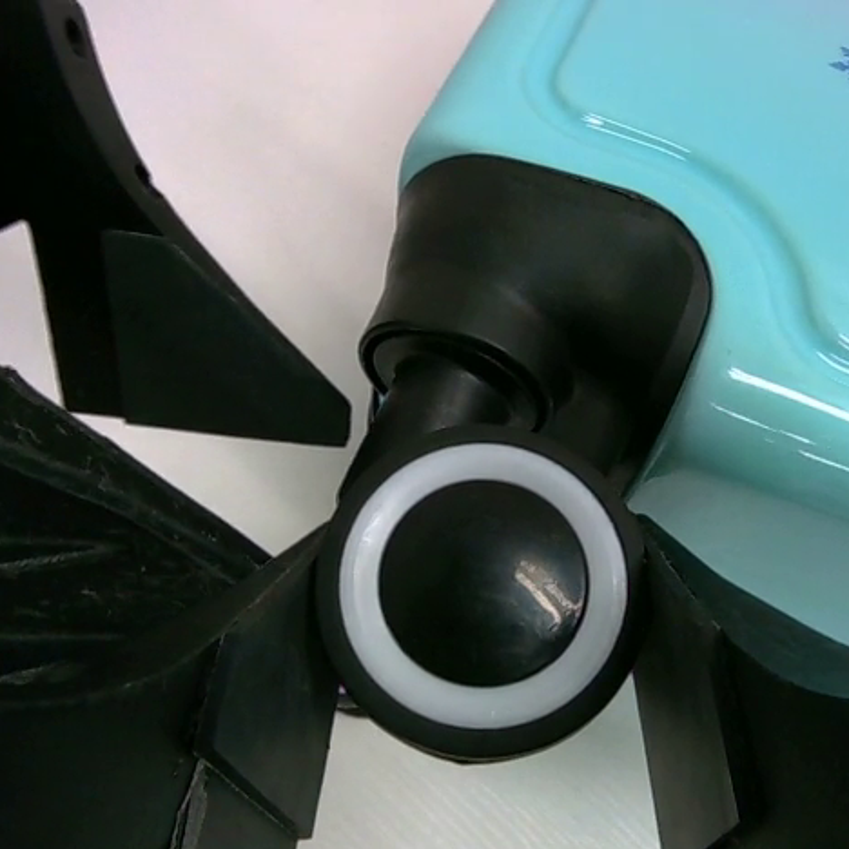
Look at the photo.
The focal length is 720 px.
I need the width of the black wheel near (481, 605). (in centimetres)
about 5.2 centimetres
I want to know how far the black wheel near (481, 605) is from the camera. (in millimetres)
about 115 millimetres
